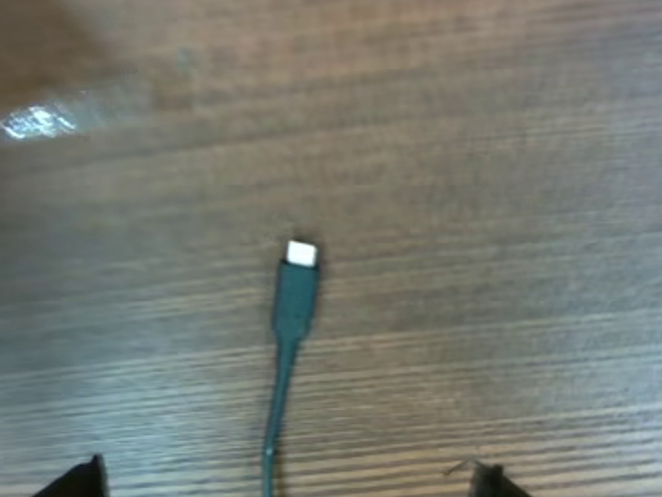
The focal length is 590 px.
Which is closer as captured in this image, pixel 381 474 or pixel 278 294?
pixel 278 294

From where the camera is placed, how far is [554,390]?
196 mm

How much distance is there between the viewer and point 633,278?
18.5 cm

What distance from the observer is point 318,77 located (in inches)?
6.43

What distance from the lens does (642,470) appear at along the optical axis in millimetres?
207

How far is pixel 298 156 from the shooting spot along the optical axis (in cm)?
17.0

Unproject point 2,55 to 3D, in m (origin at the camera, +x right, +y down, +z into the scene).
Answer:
(-0.091, -0.053, 0.158)

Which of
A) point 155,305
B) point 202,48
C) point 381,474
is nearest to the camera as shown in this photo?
point 202,48

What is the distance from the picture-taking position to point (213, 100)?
0.16 m

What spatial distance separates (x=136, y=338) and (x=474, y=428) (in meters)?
0.12

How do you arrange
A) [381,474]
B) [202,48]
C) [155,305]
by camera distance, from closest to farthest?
[202,48] < [155,305] < [381,474]

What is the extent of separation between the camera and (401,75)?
164mm

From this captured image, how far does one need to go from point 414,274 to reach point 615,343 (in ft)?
0.23

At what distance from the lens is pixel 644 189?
177mm

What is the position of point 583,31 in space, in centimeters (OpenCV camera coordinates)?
(6.6, -5.7, 16.3)

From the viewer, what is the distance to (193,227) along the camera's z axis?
175mm

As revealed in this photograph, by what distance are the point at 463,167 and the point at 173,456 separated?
0.14 metres

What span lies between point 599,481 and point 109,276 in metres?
0.18

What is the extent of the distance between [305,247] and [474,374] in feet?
0.23

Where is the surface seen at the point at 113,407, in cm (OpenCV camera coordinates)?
(-7.4, 5.4, 19.3)

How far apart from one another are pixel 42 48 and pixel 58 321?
83mm

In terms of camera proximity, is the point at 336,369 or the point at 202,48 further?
the point at 336,369

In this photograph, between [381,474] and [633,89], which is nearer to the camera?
[633,89]
